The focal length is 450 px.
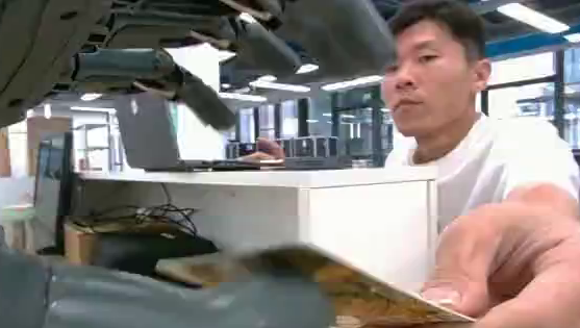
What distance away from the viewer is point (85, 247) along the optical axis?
787 mm

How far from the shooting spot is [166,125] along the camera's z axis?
605 millimetres

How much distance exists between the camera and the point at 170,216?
91.3 centimetres

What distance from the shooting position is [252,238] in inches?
28.94
